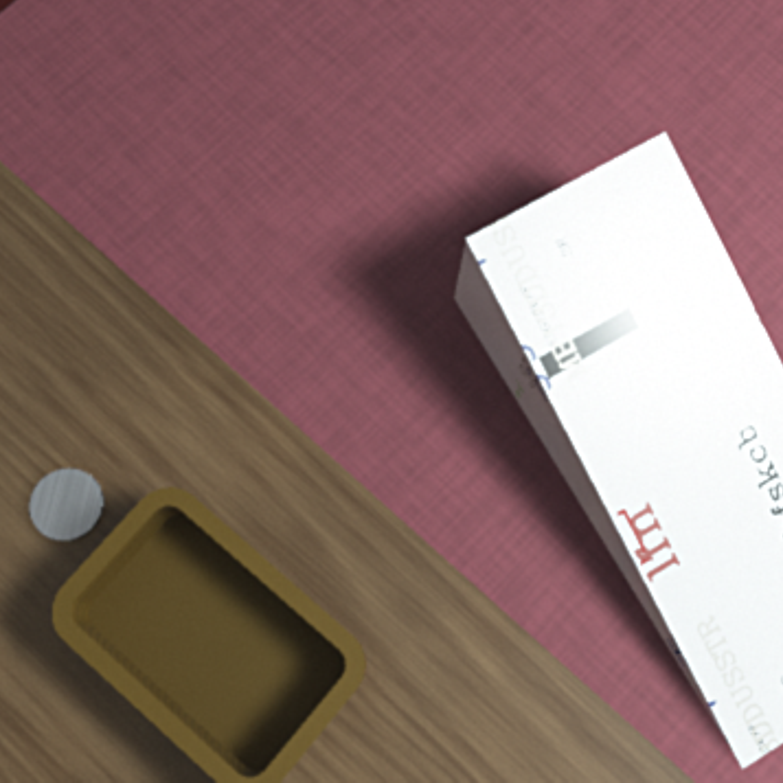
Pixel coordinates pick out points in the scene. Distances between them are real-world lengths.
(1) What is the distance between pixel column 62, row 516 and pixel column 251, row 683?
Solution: 7 cm
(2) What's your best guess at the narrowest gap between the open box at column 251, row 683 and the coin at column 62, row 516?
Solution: 1 cm
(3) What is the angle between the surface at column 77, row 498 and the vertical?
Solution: 90 deg
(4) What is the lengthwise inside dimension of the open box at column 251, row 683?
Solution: 6 cm
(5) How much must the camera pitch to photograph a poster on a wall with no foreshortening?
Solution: 76 deg
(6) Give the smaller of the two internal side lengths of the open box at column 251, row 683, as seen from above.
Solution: 4 cm
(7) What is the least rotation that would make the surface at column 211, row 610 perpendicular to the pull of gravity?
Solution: 0 deg
